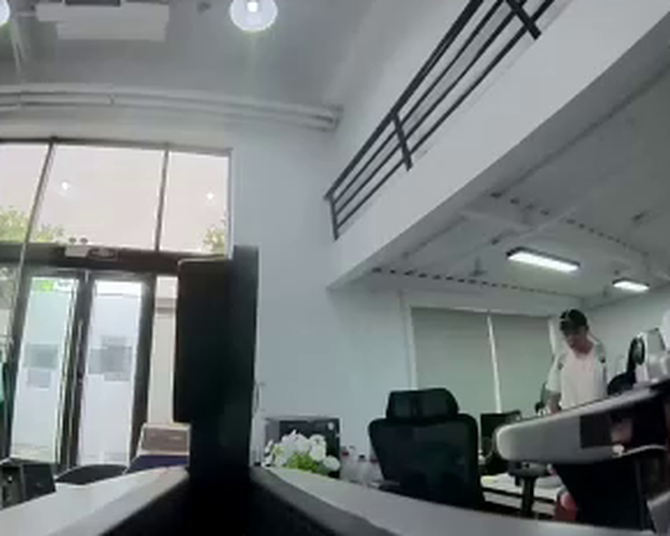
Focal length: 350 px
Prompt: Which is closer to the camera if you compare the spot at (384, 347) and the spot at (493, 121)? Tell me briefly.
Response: The spot at (493, 121) is the nearer one.

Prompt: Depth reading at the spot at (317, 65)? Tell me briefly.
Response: Somewhere near 4.59 m.

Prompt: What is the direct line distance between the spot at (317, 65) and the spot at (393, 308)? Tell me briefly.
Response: Roughly 3.40 m.

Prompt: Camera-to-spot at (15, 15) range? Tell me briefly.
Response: Around 2.51 m.

